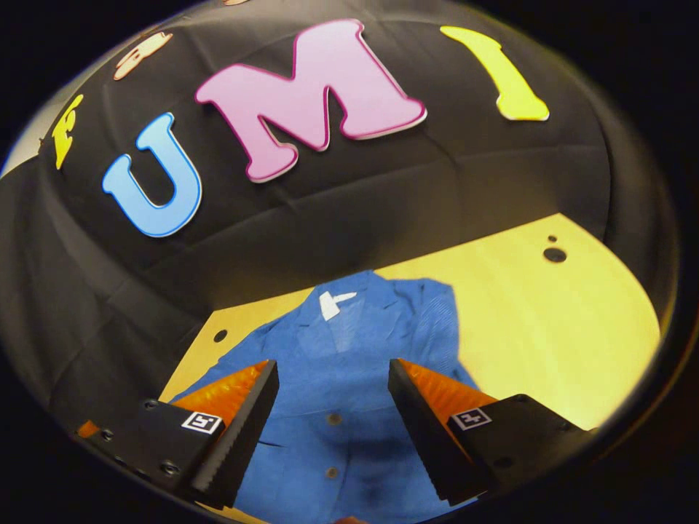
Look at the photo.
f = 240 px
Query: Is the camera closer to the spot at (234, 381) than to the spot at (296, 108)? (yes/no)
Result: Yes
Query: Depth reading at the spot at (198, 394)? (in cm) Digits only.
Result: 8.0
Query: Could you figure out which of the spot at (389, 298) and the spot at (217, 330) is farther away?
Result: spot at (217, 330)
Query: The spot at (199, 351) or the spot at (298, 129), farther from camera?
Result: spot at (199, 351)
